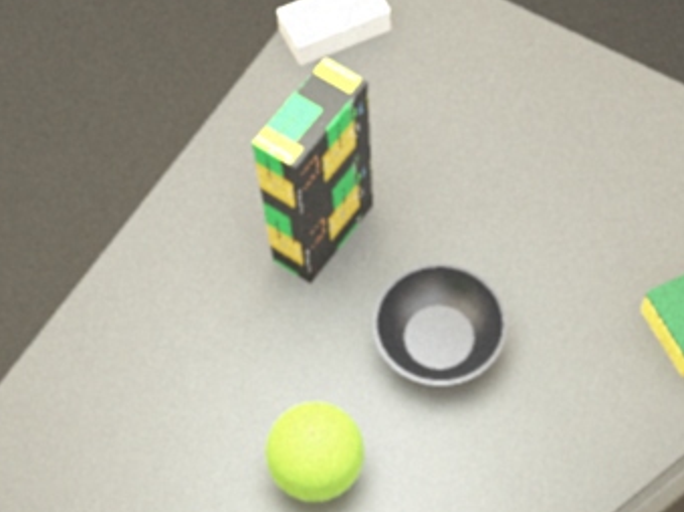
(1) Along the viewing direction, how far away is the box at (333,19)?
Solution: 1.28 meters.
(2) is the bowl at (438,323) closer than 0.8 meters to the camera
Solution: Nope.
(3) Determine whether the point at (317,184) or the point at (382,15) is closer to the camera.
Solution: The point at (317,184).
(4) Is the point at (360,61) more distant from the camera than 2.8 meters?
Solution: Nope.
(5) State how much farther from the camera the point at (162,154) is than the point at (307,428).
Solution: 1.09 meters.
